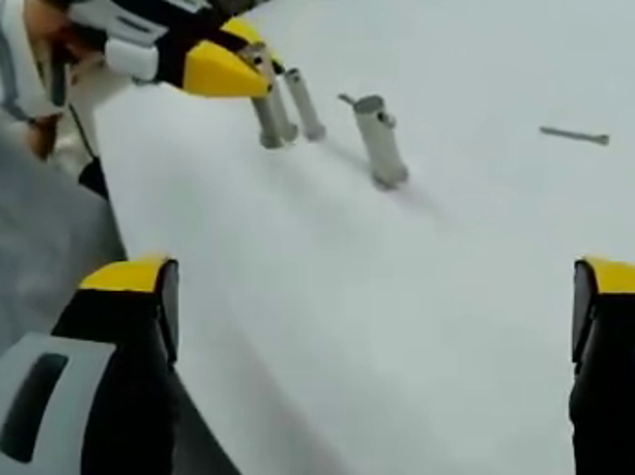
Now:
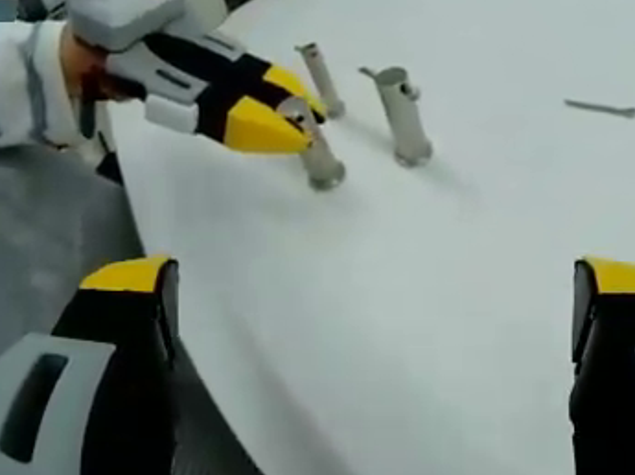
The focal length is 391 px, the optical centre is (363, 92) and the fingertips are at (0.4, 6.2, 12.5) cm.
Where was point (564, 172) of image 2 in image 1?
[539, 195]
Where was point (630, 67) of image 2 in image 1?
[611, 88]
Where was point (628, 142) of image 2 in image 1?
[606, 164]
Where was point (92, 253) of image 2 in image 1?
[79, 263]
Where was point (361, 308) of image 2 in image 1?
[342, 323]
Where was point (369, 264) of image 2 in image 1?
[348, 281]
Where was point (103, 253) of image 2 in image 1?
[91, 261]
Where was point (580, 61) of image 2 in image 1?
[558, 86]
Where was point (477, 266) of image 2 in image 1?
[453, 285]
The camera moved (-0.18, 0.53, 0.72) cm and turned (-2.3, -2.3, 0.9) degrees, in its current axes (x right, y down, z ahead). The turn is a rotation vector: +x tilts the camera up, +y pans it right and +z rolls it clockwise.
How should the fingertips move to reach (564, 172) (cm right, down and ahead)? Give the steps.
Match in image 1: (539, 195)
Lens distortion: too large to triangulate
Estimated depth ≈ 20.4 cm
Right of the camera ≈ 11.8 cm
Down from the camera ≈ 4.7 cm
Offset = (right, down, depth) - fingertips = (11.8, 4.7, 20.4) - (0.4, 6.2, 12.5) = (11.4, -1.5, 7.9) cm
Between the fingers? no
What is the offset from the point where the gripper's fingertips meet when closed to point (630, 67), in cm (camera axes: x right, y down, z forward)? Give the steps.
Match in image 1: (611, 88)
Lens distortion: too large to triangulate
Estimated depth ≈ 25.3 cm
Right of the camera ≈ 20.8 cm
Down from the camera ≈ -1.9 cm
Offset = (right, down, depth) - fingertips = (20.8, -1.9, 25.3) - (0.4, 6.2, 12.5) = (20.4, -8.1, 12.8) cm
Between the fingers? no
